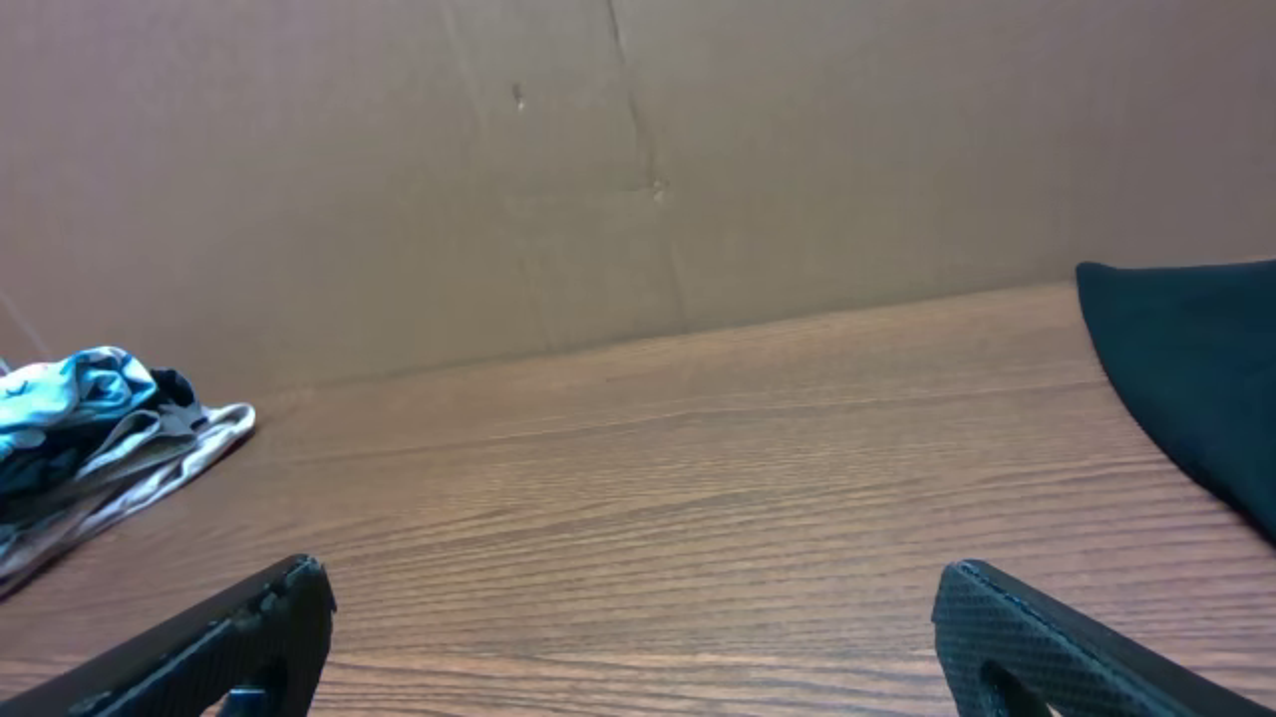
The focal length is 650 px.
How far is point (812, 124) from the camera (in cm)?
55.0
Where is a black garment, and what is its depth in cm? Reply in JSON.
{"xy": [1181, 321], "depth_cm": 43.5}
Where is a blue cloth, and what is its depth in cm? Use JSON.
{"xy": [76, 391], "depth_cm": 54.0}
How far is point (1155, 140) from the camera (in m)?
0.511
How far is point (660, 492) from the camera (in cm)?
42.5
